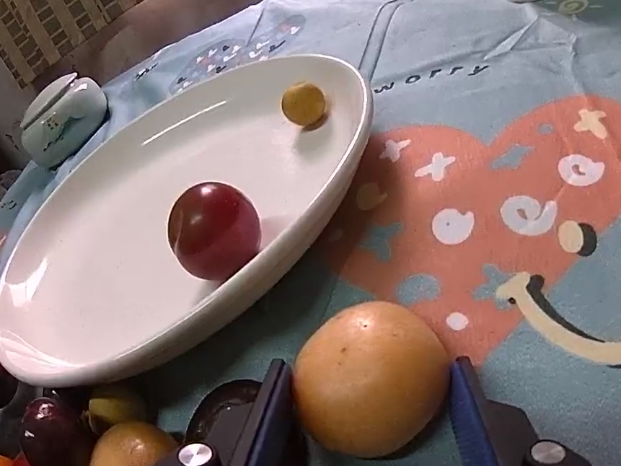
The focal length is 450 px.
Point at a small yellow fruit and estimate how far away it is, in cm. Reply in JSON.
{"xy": [305, 104], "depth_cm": 23.7}
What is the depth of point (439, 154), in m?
0.196
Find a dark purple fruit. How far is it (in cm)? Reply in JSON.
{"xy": [56, 442], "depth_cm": 11.1}
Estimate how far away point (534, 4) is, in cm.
26.4
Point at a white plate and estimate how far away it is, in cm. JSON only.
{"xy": [97, 299], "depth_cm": 21.6}
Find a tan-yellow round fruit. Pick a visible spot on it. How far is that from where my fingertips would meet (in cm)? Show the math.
Where the fingertips would meet: at (377, 380), depth: about 12.9 cm
Tan-yellow round fruit: at (369, 384), depth: about 10.9 cm
Forward = object depth - fingertip depth = 10.9 - 12.9 = -2.0 cm
Right of the fingertips: about -0.2 cm
Down from the fingertips: about -0.5 cm
Total distance = sqrt(forward^2 + right^2 + down^2) = sqrt((-2.0)^2 + (-0.2)^2 + (-0.5)^2) = 2.1 cm
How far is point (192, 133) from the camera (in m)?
0.300
